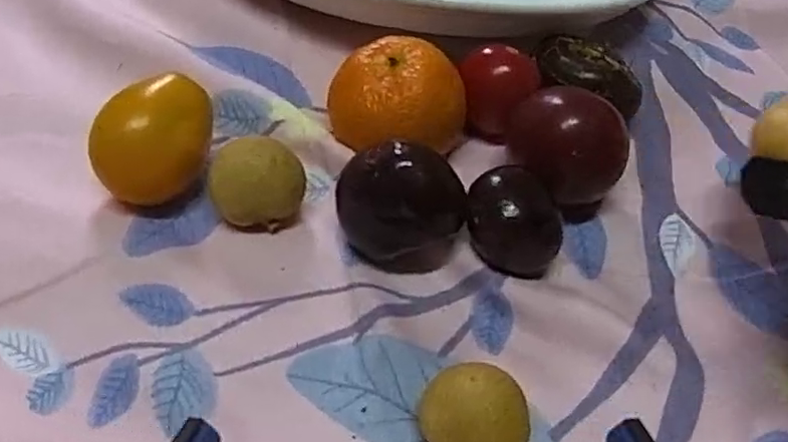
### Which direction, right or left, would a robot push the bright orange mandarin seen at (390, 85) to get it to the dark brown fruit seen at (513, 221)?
Right.

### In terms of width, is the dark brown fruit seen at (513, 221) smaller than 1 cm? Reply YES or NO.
NO.

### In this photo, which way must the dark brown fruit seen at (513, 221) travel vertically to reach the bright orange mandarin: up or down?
Up.

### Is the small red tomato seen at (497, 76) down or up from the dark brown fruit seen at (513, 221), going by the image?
Up.

